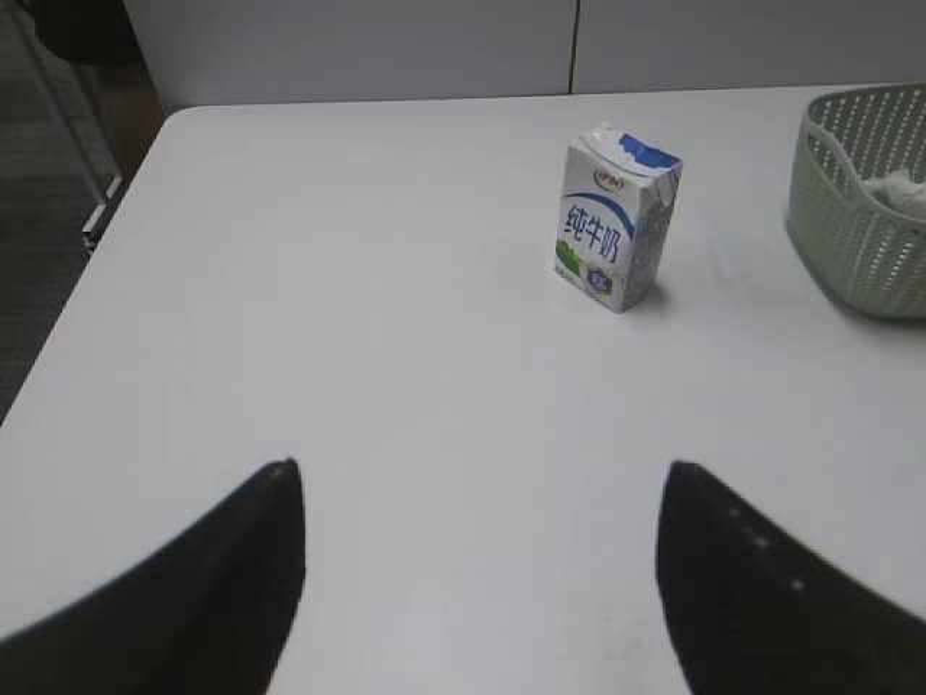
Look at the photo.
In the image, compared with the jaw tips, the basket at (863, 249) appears higher.
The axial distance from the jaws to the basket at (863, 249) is 0.344m.
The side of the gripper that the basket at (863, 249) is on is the right.
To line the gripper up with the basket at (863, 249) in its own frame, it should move 0.250m right and 0.047m down.
